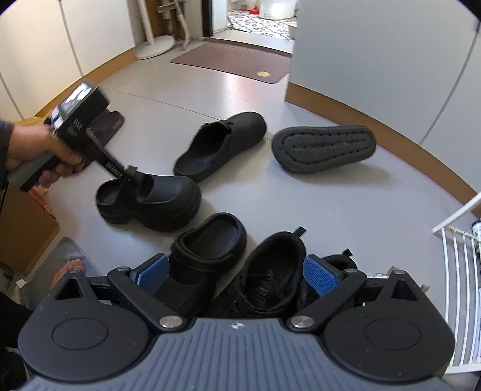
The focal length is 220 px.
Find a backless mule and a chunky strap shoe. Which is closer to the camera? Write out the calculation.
Backless mule: at (222, 147), depth ~ 49.5 cm
Chunky strap shoe: at (150, 201), depth ~ 41.6 cm
Depths: 41.6 < 49.5
Answer: chunky strap shoe
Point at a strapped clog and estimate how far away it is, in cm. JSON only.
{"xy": [207, 250], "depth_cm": 39.8}
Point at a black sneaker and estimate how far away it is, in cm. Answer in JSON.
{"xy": [271, 280], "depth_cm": 34.9}
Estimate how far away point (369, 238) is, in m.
0.47
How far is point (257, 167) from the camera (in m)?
0.57
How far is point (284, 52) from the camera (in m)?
0.98
